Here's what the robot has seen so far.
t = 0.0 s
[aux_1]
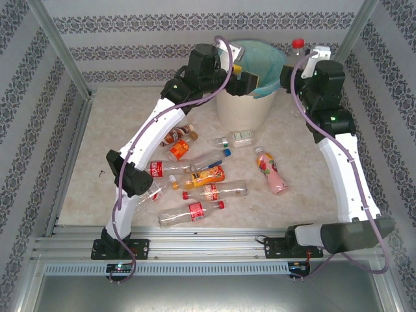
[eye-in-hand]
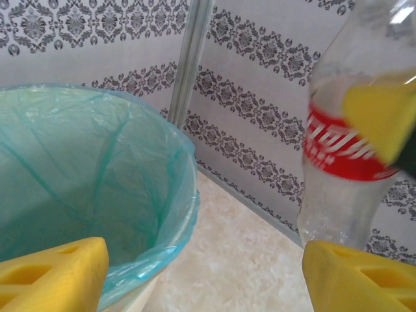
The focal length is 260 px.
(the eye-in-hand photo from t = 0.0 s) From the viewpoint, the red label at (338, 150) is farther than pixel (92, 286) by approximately 7.0 cm.
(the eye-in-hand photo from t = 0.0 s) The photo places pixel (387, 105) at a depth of 11.5 cm.
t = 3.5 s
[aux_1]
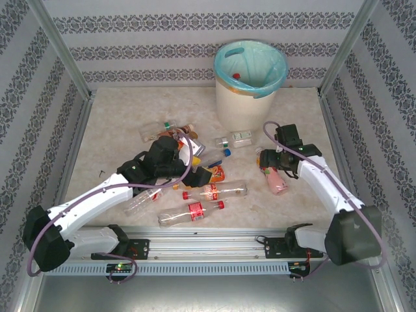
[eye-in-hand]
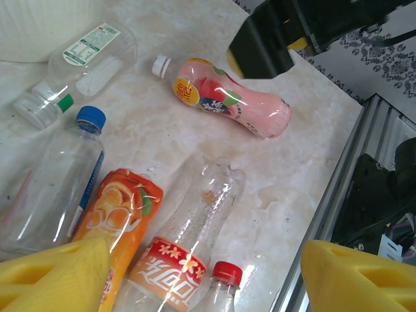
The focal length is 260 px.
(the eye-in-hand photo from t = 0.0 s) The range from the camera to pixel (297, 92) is 52.4 cm.
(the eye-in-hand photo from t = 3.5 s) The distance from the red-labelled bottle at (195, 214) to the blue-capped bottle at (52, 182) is 14.3 cm.
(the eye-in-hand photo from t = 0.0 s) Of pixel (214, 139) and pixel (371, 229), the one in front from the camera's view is pixel (371, 229).
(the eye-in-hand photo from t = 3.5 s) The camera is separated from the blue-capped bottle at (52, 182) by 24.4 cm.
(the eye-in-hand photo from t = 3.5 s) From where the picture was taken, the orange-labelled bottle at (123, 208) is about 22.9 cm away.
